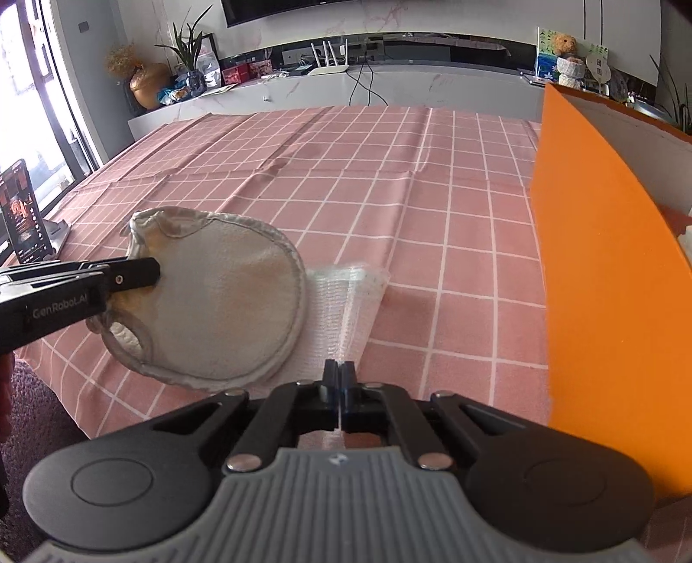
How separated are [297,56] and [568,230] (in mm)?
1891

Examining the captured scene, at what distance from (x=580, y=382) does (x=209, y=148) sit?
56.0 centimetres

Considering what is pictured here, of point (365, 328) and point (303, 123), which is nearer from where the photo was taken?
point (365, 328)

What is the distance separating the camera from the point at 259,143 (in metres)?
0.45

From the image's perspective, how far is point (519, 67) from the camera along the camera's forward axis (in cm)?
119.9

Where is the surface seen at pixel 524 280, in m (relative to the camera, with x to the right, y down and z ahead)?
(0.126, -0.001, 0.204)

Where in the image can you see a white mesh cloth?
[346, 295]

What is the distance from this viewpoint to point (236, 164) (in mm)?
404

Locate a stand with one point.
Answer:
(57, 235)

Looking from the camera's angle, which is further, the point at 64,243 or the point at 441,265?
the point at 64,243

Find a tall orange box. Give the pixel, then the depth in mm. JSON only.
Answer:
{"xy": [606, 260], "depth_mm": 102}

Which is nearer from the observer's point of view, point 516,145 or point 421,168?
point 421,168

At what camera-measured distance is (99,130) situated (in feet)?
5.84

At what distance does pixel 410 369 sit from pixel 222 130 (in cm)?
57.4

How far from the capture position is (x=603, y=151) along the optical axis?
104mm

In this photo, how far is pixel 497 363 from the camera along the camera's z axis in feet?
0.54

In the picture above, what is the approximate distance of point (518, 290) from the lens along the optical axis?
19.9 cm

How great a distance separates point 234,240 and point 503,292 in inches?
6.85

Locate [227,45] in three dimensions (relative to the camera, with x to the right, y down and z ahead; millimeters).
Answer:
(-736, -1498, 1555)

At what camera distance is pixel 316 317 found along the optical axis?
0.17 m
